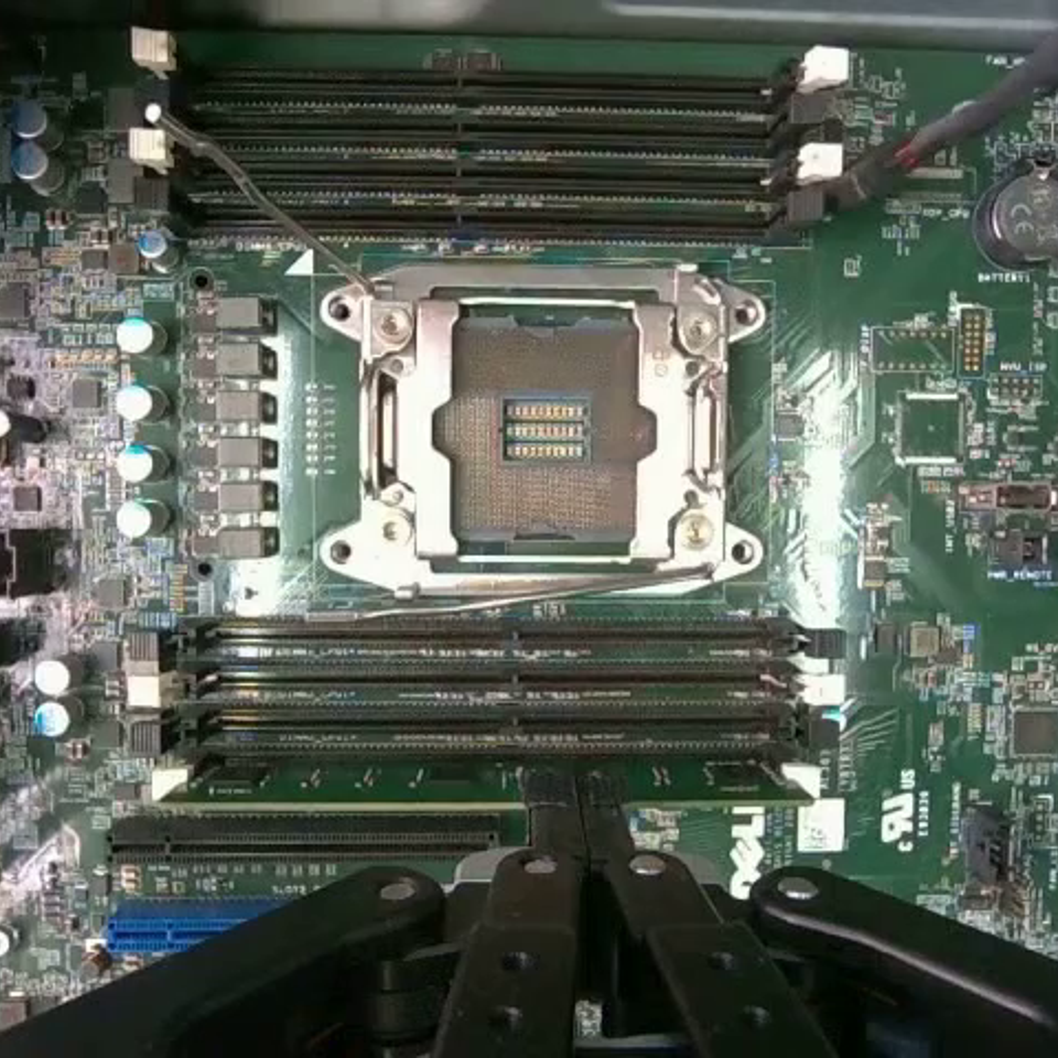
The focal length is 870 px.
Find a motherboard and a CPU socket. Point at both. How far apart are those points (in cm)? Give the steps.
Motherboard: pixel (679, 479), depth: about 20.1 cm
CPU socket: pixel (543, 406), depth: about 20.1 cm
Gap in the image plane: about 3.6 cm
Depth gap = 20.1 - 20.1 = 0.0 cm
Total distance = sqrt(gap in the image plane^2 + depth gap^2) = sqrt(3.6^2 + 0.0^2) = 3.6 cm
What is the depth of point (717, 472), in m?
0.201
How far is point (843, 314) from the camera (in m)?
0.205
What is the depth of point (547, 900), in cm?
9.9
